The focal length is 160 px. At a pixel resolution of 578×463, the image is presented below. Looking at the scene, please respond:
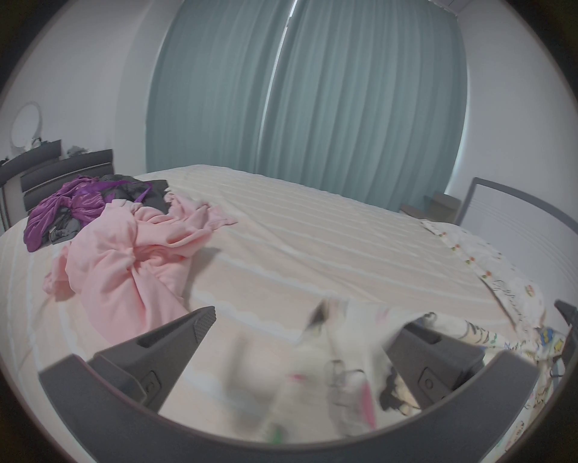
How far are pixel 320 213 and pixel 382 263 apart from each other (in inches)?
10.36

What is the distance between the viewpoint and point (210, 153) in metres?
1.299

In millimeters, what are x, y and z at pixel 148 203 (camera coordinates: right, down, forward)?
(-266, -54, 235)

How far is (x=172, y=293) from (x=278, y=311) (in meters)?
0.117

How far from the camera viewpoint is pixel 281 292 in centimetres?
19.5

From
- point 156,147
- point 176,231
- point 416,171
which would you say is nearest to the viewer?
point 176,231

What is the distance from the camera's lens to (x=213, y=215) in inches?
12.89

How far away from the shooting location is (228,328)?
13.8 centimetres

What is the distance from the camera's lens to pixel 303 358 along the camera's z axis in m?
0.123

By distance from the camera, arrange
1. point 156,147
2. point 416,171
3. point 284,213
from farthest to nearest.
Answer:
1. point 156,147
2. point 416,171
3. point 284,213

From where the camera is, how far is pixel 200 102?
1.108m

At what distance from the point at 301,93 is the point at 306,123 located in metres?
0.255

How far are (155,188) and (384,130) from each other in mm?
1385

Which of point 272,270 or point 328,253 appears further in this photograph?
point 328,253

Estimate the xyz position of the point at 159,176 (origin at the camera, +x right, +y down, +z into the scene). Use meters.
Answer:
(-0.628, -0.270, 0.607)

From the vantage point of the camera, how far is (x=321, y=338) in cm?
14.4

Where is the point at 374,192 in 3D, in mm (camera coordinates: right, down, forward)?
(700, -314, 1149)

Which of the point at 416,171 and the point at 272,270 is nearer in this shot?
the point at 272,270

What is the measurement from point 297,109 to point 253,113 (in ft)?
1.192

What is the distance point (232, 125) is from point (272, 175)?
0.578 m

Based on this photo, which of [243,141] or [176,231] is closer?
[176,231]

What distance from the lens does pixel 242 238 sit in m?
0.294

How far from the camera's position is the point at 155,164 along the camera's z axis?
1.507 m
